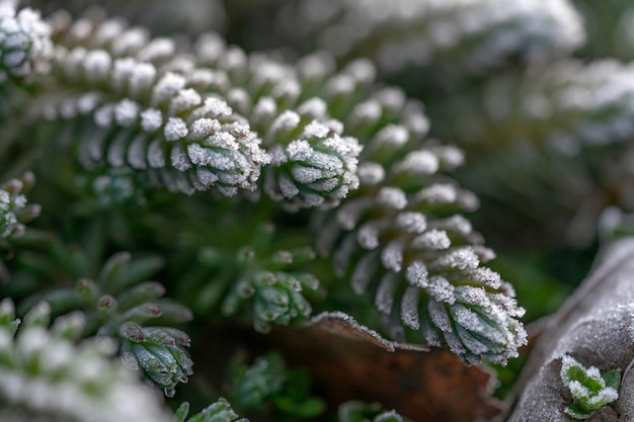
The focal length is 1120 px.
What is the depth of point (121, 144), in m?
0.17
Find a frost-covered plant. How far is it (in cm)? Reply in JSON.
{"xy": [123, 312], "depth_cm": 16.1}
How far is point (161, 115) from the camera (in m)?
0.16
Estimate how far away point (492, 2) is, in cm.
20.8
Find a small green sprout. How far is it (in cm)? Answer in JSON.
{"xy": [587, 388], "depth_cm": 14.8}
